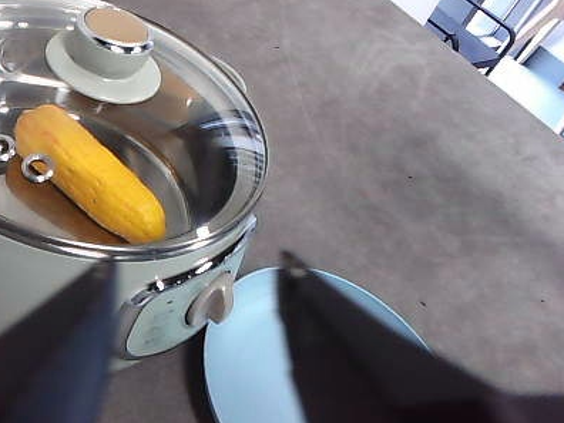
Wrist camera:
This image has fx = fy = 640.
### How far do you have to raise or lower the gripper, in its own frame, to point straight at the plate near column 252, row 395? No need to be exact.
10 in down

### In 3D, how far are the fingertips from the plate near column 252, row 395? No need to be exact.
13 in

